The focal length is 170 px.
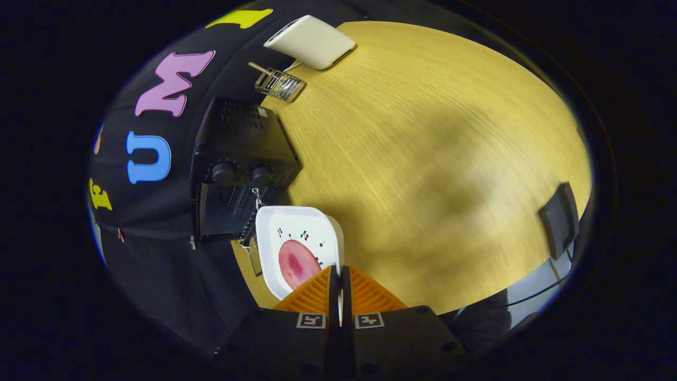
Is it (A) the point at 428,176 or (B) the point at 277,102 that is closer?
(A) the point at 428,176

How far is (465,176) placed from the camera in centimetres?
15.4

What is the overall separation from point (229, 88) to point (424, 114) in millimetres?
696

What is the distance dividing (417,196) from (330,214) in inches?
5.56

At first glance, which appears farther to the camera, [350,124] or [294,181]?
[294,181]

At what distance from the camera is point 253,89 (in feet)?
1.591

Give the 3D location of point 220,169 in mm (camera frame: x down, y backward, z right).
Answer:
(-44, -189, -167)

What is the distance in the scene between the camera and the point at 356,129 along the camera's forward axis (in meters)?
0.233

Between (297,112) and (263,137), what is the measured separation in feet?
0.353

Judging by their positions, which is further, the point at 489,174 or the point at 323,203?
the point at 323,203

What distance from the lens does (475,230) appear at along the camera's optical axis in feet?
0.487

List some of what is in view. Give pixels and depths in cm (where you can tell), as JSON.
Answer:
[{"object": "white tray", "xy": [312, 227]}, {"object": "toaster oven", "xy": [240, 158], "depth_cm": 21.3}, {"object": "food", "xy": [296, 262]}]

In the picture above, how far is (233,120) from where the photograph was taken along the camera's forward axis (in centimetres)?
23.8

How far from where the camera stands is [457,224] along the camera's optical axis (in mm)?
163

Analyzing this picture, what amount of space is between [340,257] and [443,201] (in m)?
0.132

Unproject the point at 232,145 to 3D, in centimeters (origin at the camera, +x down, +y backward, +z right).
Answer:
(-8.8, -20.7, -16.4)

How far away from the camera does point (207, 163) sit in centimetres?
17.9

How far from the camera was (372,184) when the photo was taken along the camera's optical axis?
0.228 meters
